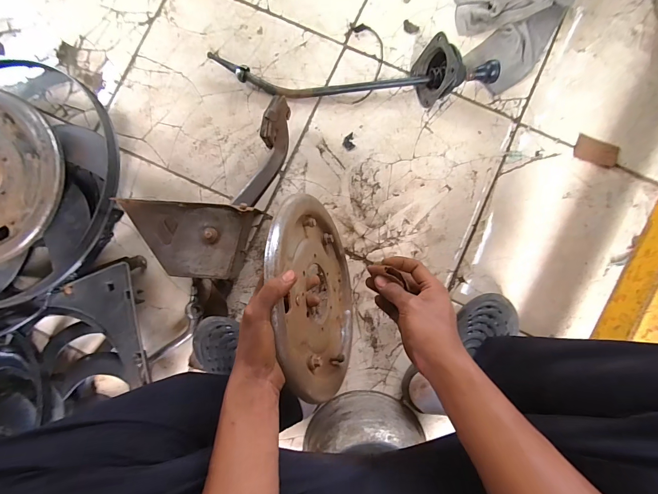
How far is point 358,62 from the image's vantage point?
0.66 metres

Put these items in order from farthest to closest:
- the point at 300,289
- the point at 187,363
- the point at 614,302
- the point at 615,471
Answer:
1. the point at 187,363
2. the point at 614,302
3. the point at 300,289
4. the point at 615,471

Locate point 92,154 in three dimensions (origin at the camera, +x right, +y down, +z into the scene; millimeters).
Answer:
(-412, -161, 553)

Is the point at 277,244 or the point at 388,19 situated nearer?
the point at 277,244

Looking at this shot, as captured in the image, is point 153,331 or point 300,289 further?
point 153,331

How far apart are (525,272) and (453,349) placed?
1.321ft

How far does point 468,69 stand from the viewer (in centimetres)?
64.7

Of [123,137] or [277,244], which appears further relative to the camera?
[123,137]

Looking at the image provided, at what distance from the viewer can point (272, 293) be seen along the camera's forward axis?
0.33 m

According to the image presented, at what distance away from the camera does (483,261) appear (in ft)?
2.10

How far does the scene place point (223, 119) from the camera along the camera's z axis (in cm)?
65.1

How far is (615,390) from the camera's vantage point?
33.6 cm

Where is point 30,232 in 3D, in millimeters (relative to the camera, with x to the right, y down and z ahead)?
(-477, -23, 509)

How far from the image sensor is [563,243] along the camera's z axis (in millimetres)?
636

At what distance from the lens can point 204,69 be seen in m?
0.65

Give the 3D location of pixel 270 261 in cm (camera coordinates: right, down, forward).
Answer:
(-6.7, 1.7, 36.0)

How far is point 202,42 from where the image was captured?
2.116ft

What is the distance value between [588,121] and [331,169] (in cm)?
53.4

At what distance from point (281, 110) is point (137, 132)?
31.4 centimetres

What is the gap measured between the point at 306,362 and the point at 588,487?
0.969ft

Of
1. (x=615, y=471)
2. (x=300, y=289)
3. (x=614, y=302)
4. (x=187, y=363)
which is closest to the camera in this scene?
(x=615, y=471)

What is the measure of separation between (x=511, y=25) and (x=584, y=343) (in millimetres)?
610

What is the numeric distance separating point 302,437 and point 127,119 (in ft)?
2.37
